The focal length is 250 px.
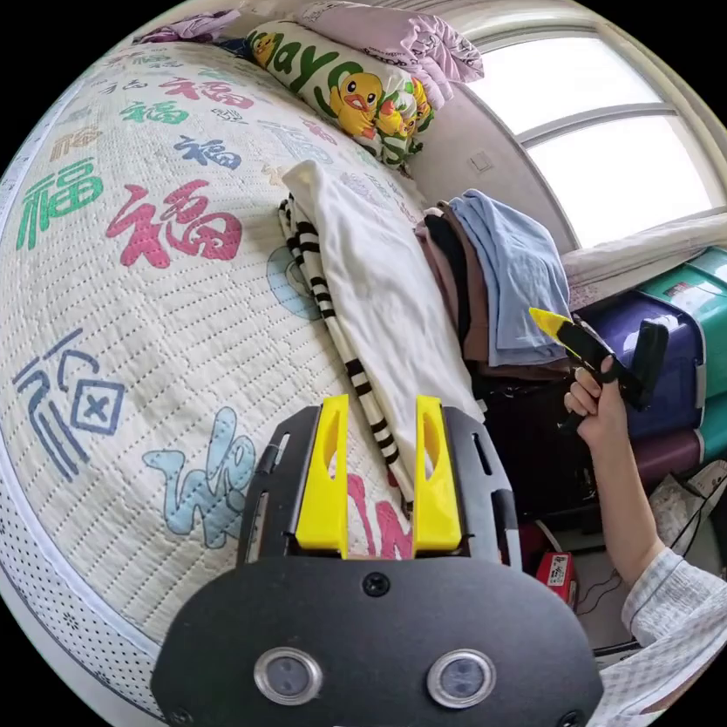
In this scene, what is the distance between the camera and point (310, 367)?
0.894ft

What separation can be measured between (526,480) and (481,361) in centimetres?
86.7

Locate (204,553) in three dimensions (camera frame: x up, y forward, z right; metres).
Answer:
(-0.136, 0.124, -0.123)

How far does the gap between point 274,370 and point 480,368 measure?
499mm

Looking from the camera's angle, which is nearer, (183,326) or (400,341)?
(183,326)

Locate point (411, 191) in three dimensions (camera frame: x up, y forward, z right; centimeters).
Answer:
(100.8, 122.3, 25.9)

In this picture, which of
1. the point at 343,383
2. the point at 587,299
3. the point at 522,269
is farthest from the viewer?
the point at 587,299

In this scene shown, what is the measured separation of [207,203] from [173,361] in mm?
211

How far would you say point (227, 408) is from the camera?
0.190 meters

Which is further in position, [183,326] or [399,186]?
[399,186]

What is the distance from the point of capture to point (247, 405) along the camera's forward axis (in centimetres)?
20.3

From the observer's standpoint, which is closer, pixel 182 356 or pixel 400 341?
pixel 182 356

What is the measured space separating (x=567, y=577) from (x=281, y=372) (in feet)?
3.969

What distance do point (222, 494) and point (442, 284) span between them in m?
0.627

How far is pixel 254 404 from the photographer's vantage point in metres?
0.210

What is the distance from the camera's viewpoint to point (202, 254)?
8.55 inches

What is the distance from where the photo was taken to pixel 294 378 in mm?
250

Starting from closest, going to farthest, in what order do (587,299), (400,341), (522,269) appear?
(400,341)
(522,269)
(587,299)

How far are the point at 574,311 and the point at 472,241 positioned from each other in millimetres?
950

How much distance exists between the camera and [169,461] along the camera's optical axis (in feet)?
0.457

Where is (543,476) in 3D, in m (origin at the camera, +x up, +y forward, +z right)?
(-0.525, 0.893, 0.868)

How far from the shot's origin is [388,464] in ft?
0.994

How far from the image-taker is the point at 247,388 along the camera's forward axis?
21.0 cm
